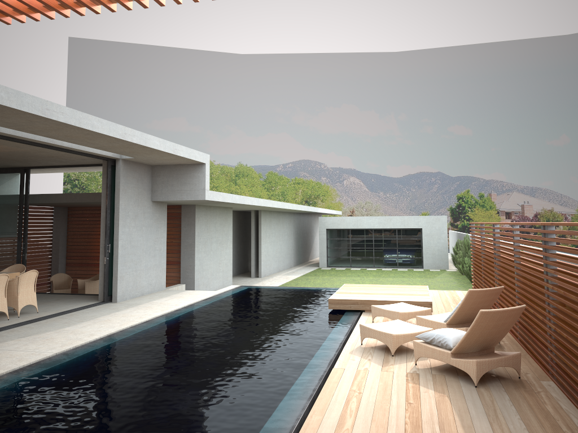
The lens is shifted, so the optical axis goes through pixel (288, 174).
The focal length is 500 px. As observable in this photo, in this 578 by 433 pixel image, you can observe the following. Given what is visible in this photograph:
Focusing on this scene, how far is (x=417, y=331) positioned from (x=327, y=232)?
20913mm

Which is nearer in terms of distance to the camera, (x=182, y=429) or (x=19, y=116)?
(x=182, y=429)

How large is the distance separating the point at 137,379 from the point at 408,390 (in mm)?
3010

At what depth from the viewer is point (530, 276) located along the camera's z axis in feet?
20.9

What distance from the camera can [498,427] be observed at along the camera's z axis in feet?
14.0

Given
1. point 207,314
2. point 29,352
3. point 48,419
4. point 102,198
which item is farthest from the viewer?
point 102,198

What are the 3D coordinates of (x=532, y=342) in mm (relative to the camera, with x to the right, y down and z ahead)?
(3143, 2168, 6437)

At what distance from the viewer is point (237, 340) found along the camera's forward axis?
7552 millimetres

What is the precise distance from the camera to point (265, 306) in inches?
415

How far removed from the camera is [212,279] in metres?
16.6

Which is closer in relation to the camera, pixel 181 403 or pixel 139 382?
pixel 181 403

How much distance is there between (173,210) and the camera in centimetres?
1590

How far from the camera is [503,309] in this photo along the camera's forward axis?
5.38 meters

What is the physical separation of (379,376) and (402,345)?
5.06 feet

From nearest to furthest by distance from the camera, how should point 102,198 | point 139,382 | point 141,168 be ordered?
point 139,382
point 102,198
point 141,168

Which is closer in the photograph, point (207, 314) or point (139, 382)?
point (139, 382)

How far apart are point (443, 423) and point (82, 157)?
9.46 meters

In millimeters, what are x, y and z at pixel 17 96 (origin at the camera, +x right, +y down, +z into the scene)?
(-3565, -1032, 6544)

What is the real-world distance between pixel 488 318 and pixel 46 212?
15.1m

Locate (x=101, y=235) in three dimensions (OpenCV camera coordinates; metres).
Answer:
(-4.31, 1.41, 11.46)

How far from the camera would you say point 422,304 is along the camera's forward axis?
31.3 feet

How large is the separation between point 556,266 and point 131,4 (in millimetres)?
4751

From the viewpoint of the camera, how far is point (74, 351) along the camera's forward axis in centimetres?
695
